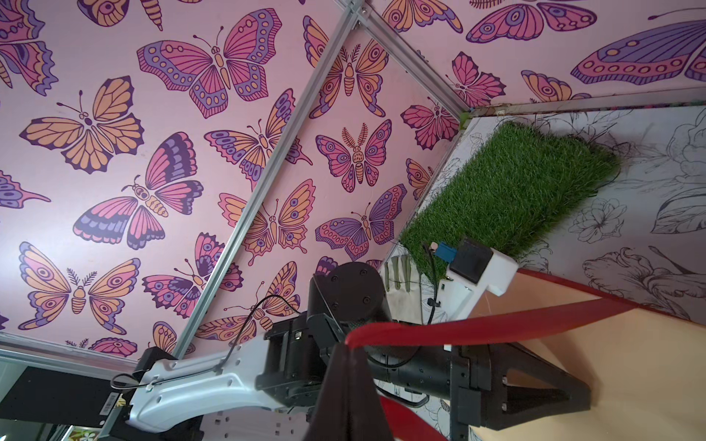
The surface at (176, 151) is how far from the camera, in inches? Around 22 in
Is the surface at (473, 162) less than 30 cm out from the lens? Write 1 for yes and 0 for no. 0
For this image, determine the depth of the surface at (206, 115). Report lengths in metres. Around 0.56 m
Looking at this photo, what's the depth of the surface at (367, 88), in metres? Around 0.64 m
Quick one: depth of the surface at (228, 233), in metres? Around 0.65 m
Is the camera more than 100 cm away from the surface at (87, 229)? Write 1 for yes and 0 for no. 0
